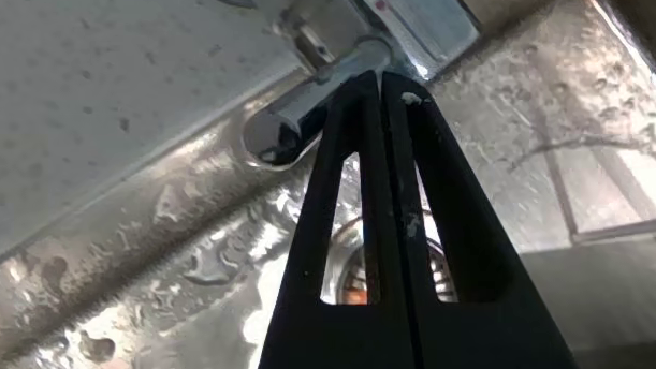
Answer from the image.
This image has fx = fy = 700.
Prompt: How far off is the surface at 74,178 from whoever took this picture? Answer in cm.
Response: ~23.6 cm

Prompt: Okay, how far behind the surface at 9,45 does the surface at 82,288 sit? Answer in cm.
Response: ~18.6 cm

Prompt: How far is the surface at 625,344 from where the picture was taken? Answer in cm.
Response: ~46.3 cm

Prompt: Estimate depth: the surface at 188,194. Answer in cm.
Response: ~43.7 cm

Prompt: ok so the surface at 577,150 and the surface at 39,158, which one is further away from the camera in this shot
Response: The surface at 577,150

